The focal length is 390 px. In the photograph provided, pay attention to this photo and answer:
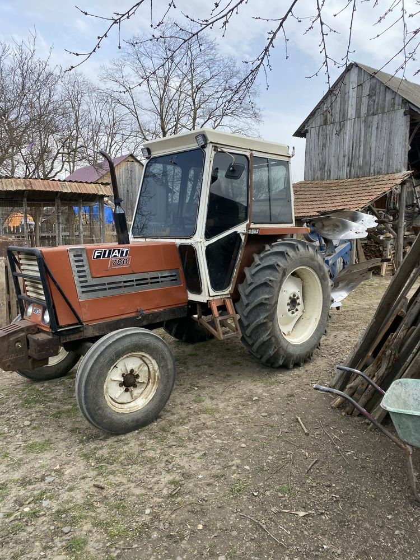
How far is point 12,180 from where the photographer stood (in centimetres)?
1124

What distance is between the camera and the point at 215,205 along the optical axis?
4023 millimetres

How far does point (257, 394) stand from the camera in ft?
13.3

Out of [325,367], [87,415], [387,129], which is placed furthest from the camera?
[387,129]

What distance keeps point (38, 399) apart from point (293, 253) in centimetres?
316

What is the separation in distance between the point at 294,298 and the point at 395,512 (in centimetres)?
261

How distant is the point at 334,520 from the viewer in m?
2.34

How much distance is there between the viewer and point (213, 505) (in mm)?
2490

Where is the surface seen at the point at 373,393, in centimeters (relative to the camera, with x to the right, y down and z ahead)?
(141, 97, 335)

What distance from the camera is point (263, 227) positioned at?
4.49 m

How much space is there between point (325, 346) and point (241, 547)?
3.61m

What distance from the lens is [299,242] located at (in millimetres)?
4715

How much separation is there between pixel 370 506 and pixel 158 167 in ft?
12.2

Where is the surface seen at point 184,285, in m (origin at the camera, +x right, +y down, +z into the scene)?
(-0.27, 0.06, 4.18)

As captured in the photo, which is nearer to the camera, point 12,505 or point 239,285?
point 12,505

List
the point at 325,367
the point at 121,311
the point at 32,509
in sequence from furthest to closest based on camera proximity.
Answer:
the point at 325,367 → the point at 121,311 → the point at 32,509

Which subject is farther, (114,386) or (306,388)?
(306,388)

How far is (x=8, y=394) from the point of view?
13.6ft

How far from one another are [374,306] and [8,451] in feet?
22.8

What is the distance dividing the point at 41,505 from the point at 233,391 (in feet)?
6.97

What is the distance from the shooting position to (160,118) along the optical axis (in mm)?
24266

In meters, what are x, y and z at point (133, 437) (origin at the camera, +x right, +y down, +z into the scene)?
(-0.64, 1.32, 3.27)
